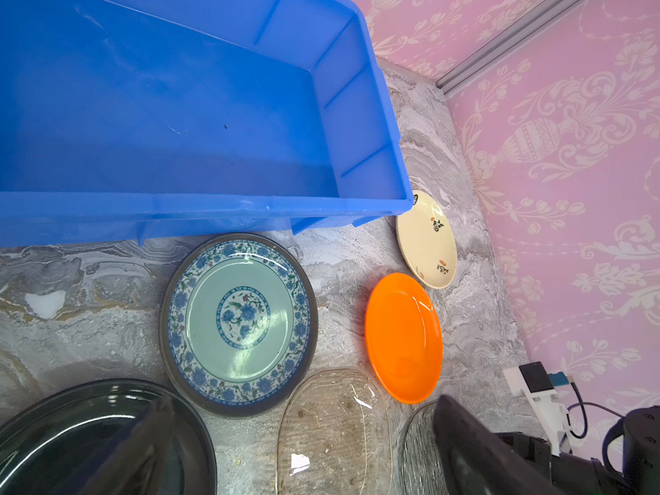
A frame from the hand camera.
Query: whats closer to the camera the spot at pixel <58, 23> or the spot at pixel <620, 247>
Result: The spot at pixel <58, 23> is nearer the lens.
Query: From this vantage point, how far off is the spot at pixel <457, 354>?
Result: It's 48.1 centimeters away.
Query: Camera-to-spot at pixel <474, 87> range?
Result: Somewhere near 71.5 centimeters.
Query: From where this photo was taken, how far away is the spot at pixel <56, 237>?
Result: The depth is 17.3 centimeters.
